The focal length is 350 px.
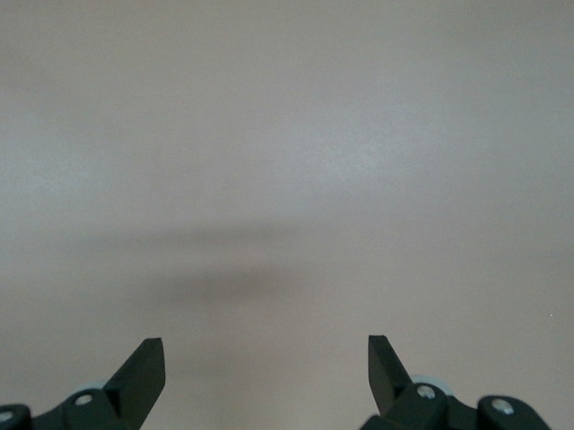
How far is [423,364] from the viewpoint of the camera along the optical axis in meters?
0.586

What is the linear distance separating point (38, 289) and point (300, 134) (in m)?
0.523

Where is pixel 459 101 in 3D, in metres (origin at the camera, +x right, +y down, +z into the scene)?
(0.272, -0.183, 0.550)

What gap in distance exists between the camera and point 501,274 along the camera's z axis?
1.871 ft

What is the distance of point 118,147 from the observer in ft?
1.873

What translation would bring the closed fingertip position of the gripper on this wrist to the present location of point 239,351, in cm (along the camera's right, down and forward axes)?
(-7.4, 17.2, 43.0)

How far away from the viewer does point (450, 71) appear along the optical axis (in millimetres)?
546

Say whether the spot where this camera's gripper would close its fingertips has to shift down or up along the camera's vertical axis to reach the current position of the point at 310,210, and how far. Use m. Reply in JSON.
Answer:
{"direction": "up", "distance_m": 0.070}

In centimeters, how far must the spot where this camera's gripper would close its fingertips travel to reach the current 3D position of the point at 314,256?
41.6

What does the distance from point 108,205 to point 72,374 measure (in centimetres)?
30.7

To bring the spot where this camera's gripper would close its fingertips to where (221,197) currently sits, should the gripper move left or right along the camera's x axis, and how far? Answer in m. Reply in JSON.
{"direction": "left", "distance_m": 0.102}

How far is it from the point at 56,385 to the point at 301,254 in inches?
19.42

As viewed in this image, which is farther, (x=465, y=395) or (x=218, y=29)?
(x=465, y=395)

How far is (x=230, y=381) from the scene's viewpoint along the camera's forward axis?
1.963 ft

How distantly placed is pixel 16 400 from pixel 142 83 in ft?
1.956

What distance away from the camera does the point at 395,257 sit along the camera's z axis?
1.879 feet

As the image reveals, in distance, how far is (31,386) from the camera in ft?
1.994

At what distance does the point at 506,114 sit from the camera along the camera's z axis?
1.802ft

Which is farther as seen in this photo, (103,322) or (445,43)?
(103,322)

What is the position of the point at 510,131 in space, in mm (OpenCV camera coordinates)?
(355, -137, 551)

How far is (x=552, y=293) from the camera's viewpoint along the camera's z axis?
0.570 metres

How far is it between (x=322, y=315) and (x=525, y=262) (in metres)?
0.346

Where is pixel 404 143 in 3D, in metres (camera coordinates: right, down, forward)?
(0.185, -0.117, 0.558)

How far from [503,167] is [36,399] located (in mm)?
893
